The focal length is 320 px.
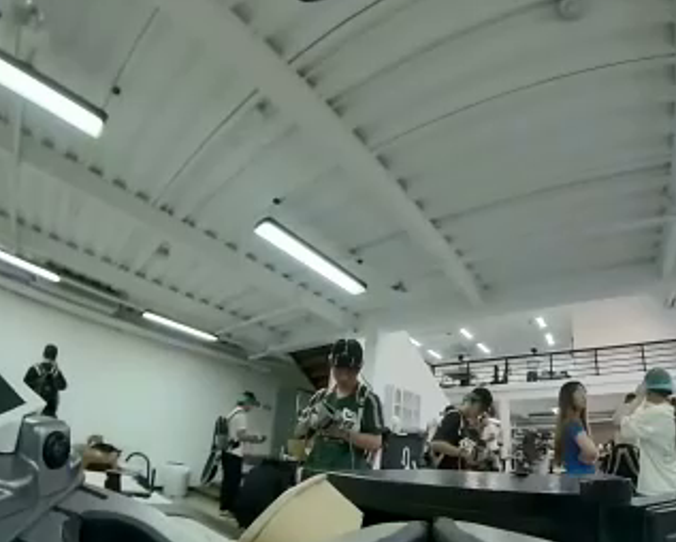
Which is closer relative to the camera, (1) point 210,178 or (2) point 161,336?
(1) point 210,178

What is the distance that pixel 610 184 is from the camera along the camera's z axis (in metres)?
1.98

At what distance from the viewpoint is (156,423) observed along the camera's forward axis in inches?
191.86

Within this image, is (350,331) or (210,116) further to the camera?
(350,331)

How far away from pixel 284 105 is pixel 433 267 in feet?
7.45

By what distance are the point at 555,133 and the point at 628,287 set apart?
2.03 metres

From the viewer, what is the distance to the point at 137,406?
482.4 cm

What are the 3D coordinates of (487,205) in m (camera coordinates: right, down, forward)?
(1.231, -0.603, 2.596)

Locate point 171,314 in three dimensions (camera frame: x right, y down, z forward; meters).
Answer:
(-2.821, 0.626, 5.431)

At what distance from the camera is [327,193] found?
290.8cm

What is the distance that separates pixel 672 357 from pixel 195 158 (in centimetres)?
713.3

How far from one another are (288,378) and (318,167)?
3.75 meters

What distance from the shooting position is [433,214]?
2.85 m

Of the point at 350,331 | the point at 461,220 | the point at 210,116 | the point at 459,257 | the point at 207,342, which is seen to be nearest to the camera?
the point at 210,116

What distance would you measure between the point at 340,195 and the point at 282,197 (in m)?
0.54

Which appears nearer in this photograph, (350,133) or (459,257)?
(350,133)

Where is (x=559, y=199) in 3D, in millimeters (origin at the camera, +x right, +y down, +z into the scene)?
(1753, -683, 2283)

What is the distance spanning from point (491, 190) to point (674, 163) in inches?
56.51

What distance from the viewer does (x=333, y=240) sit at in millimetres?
3478

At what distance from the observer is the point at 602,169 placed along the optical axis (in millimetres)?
1910

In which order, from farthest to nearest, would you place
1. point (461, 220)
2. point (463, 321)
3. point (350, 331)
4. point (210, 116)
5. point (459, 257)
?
point (350, 331), point (463, 321), point (459, 257), point (461, 220), point (210, 116)

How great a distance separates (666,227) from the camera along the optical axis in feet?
6.48

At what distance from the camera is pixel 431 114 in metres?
2.05
